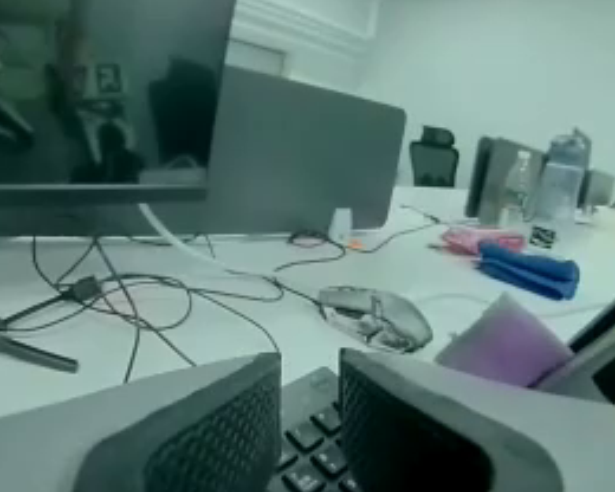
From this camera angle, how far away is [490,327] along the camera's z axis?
20.3 centimetres

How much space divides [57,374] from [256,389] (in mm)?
201

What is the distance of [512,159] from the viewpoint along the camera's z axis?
3.017ft

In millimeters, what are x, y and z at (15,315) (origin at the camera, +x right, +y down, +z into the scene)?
(-233, 65, 245)

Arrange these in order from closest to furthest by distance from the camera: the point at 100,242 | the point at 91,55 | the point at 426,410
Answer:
1. the point at 426,410
2. the point at 91,55
3. the point at 100,242

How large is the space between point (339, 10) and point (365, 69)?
72.2 centimetres

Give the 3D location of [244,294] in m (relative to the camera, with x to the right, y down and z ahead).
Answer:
(-0.067, 0.053, 0.386)

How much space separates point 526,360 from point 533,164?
0.97 m

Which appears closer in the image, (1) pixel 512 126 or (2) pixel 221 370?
(2) pixel 221 370

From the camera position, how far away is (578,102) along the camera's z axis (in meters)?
2.21

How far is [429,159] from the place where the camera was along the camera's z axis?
9.305 feet

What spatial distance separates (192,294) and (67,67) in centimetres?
24.1

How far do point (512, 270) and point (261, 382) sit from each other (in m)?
0.55

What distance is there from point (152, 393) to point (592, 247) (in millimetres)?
1119

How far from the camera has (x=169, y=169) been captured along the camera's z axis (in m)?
0.30

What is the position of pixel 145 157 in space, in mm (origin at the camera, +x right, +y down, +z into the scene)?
(-138, -72, 281)

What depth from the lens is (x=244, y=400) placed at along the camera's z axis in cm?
9.4

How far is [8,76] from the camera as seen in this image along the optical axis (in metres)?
0.18

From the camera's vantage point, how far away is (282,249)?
1.756 ft

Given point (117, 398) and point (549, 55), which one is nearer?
point (117, 398)

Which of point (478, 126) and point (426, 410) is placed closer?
point (426, 410)

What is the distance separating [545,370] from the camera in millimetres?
187

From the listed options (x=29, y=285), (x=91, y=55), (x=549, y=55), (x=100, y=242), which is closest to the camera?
(x=91, y=55)
